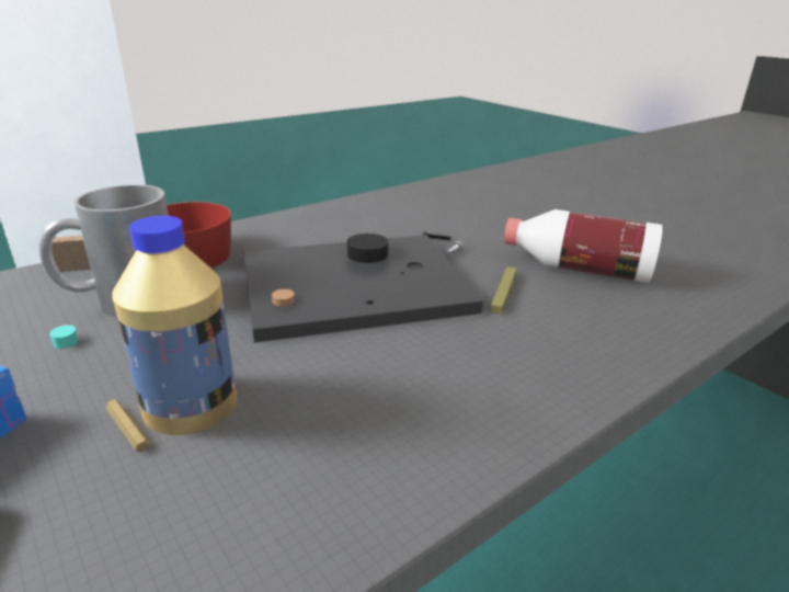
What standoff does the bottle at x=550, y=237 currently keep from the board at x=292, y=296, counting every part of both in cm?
7.4 cm.
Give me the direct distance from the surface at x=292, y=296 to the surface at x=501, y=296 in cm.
20.4 cm.
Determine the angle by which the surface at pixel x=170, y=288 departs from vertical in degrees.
36°.
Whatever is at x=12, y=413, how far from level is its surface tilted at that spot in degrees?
90°.
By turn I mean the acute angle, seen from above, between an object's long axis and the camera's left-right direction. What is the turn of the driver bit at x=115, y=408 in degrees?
48°.
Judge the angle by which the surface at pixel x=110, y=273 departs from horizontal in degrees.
90°.
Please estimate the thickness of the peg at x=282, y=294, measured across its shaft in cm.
2.0 cm.
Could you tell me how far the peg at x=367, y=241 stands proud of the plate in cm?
1.6 cm.
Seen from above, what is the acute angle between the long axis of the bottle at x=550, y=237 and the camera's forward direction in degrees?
69°.
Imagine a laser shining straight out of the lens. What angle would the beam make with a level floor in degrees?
28°.
